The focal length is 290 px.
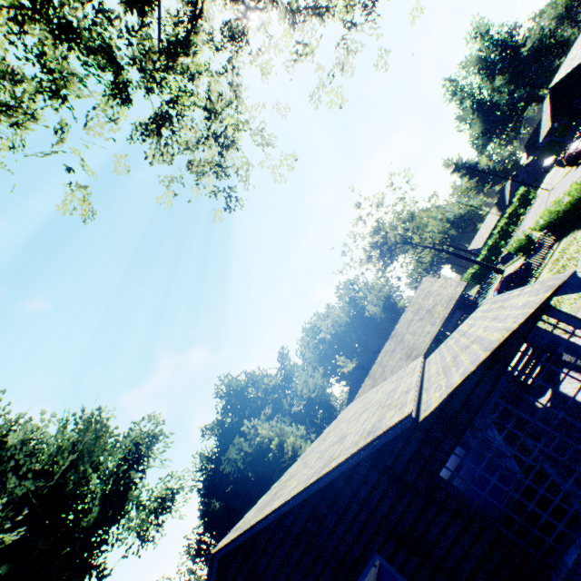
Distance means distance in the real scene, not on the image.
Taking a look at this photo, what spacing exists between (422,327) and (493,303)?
6.59 m

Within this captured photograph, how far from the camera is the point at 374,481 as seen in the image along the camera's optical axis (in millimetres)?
6816

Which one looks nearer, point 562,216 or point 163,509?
point 562,216

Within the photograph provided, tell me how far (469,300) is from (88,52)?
16989mm

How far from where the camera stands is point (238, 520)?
125ft

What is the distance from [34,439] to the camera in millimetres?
25047

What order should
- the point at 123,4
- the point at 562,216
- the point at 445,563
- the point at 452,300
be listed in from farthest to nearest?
the point at 562,216 → the point at 452,300 → the point at 123,4 → the point at 445,563

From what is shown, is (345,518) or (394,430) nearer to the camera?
(394,430)

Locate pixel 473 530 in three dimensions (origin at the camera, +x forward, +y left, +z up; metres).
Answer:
(5.93, -3.74, -4.90)

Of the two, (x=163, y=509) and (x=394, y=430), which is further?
(x=163, y=509)

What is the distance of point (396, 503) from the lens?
6582mm

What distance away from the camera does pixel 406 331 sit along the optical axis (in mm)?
18688

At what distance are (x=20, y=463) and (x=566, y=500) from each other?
3349cm

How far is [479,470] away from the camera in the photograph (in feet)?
19.7

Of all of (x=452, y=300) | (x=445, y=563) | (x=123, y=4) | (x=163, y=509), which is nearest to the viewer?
(x=445, y=563)

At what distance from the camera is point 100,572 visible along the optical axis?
27.9 meters

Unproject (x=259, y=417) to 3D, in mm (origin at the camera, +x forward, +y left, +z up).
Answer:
(46531, 5017, -20285)

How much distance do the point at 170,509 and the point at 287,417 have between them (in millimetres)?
20262

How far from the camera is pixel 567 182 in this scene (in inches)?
1309

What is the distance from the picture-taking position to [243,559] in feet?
26.6

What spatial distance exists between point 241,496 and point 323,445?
1433 inches

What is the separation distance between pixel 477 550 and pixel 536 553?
3.29 feet

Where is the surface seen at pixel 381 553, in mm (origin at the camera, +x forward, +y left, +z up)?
(6621, -2079, -5990)
